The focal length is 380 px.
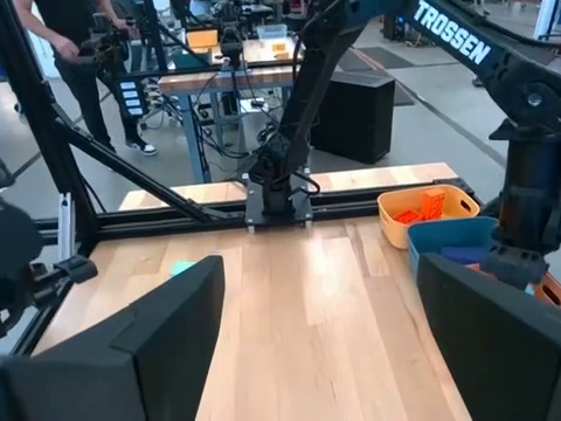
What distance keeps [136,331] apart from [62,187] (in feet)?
2.245

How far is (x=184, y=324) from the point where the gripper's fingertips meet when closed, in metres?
0.047

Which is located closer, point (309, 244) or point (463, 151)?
point (309, 244)

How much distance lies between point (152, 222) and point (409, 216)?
0.476m

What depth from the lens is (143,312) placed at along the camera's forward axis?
2.79 inches

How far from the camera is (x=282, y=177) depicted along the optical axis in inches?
26.53

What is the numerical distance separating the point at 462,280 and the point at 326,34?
475 millimetres

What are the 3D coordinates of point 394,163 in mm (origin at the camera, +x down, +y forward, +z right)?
(-337, 2654, 812)

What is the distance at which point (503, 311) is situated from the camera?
0.070 metres

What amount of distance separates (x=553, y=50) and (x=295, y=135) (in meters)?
0.357

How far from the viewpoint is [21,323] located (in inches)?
21.88

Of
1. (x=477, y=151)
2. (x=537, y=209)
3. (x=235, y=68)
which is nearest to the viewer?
(x=537, y=209)

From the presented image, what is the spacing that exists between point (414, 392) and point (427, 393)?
0.014 m

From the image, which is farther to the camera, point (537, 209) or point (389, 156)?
point (389, 156)

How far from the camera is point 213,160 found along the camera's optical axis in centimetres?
254.6

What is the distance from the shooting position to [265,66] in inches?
70.13

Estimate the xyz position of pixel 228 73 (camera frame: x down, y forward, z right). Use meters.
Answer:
(-0.652, 1.786, -0.245)

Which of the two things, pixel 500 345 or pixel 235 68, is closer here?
pixel 500 345

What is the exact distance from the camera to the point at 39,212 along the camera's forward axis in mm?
2407

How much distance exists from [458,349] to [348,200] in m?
0.666

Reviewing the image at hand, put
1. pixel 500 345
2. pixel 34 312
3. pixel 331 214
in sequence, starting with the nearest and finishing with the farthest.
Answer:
pixel 500 345 < pixel 34 312 < pixel 331 214

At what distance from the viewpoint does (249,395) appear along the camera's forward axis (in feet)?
1.410

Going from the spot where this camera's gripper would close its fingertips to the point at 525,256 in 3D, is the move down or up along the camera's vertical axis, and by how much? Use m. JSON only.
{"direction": "down", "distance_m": 0.031}

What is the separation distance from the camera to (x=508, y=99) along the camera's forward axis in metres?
0.378

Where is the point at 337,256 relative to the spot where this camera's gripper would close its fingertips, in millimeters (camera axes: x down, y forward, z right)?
(59, 513, 81)

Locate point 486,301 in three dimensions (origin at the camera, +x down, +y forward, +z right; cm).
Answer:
(1.8, 7.4, 4.2)

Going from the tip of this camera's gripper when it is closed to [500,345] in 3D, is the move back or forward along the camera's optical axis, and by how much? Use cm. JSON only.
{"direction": "back", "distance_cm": 3.9}
